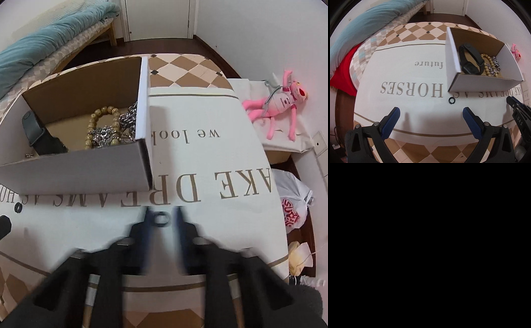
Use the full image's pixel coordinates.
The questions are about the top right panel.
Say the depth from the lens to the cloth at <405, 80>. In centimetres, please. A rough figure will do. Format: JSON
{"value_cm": 16}

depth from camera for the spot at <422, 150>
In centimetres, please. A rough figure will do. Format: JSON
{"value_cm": 11}

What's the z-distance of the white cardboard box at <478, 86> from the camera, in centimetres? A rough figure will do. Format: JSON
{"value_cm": 12}

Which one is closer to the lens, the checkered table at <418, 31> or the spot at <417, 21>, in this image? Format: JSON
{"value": "checkered table at <418, 31>"}

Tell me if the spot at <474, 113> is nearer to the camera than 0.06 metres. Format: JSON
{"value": false}

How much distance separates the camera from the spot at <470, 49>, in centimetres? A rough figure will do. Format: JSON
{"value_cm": 12}

